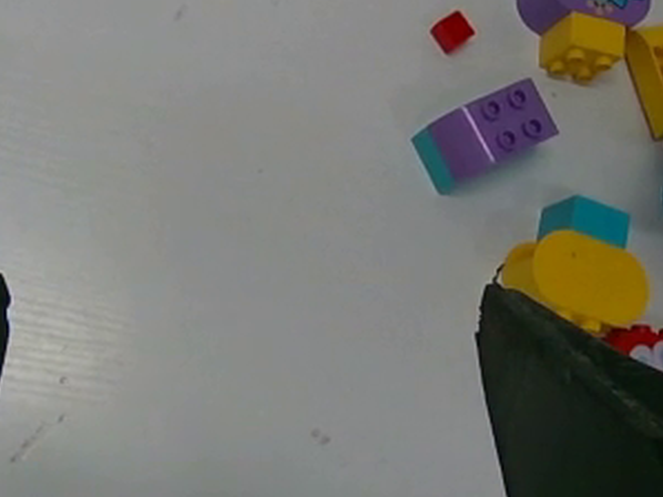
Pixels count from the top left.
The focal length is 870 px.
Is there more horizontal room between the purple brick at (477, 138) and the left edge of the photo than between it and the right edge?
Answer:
yes
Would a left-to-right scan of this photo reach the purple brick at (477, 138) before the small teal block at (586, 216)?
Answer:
yes
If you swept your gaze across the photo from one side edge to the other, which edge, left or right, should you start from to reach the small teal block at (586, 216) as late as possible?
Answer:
left
